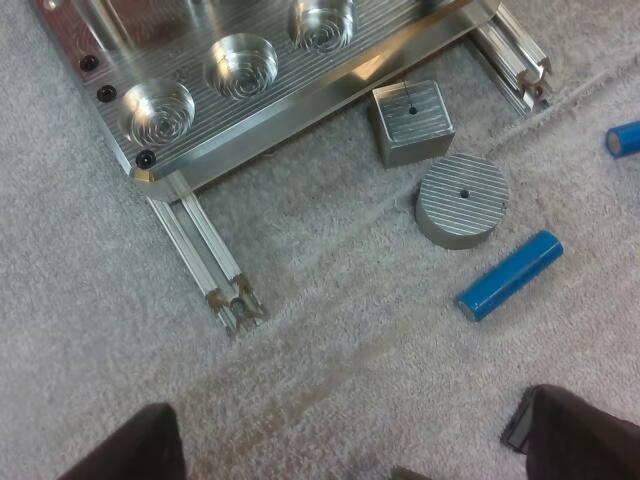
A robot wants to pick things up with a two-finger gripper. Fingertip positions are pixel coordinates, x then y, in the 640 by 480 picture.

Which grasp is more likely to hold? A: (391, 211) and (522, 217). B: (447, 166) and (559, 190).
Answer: A

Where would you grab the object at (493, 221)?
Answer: [[402, 183], [513, 233]]

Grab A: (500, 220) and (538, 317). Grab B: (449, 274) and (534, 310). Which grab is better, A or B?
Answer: B

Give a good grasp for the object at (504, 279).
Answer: [[456, 333], [553, 222]]

